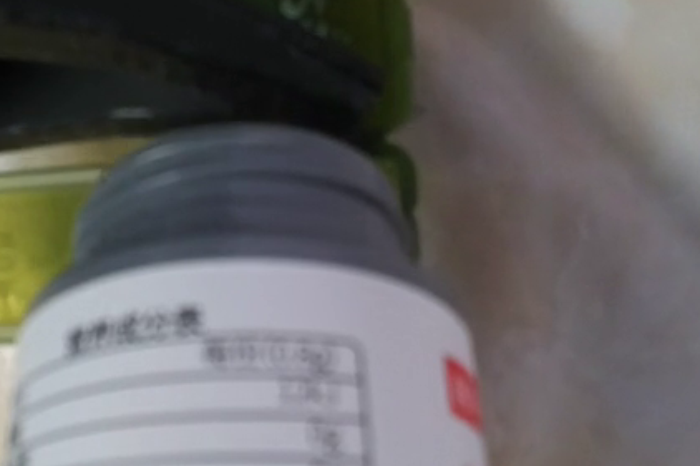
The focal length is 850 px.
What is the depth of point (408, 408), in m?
0.07
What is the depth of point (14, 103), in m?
0.12
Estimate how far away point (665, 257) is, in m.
0.12
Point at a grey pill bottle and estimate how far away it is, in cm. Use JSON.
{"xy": [246, 383], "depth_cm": 6.7}
